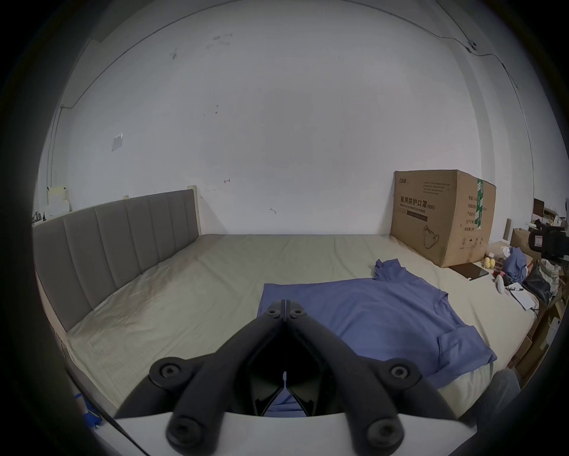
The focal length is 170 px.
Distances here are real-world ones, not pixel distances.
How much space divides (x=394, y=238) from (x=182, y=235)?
1.451 metres

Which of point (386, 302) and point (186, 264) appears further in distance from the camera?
point (186, 264)

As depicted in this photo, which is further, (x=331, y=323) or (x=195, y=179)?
(x=195, y=179)

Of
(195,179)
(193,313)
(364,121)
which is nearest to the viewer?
(193,313)

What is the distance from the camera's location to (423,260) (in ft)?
2.244

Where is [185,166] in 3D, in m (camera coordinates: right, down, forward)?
(-0.756, -0.471, 1.092)

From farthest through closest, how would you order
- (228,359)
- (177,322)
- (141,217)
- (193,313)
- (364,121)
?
(364,121), (141,217), (193,313), (177,322), (228,359)

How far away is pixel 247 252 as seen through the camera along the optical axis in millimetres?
861

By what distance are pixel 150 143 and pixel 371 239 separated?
192.6 centimetres

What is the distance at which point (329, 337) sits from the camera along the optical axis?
0.067m

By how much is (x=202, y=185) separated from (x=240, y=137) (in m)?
0.448

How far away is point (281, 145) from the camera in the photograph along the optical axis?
41.20 inches

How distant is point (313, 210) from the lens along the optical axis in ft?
3.788

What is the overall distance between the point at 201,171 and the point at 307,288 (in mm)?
1087

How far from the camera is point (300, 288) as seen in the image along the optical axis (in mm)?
553

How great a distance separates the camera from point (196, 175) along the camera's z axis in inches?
43.64

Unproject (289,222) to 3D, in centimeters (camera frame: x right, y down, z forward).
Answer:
(3.0, -4.5, 118.2)

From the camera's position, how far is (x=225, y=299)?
1.597 feet

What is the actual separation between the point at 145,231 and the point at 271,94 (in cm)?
115.7

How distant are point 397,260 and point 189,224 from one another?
125.4cm

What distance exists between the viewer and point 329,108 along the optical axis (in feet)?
3.131

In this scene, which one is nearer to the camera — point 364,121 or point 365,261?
point 365,261

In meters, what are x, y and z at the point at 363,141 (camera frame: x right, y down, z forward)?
(0.552, -0.612, 1.006)
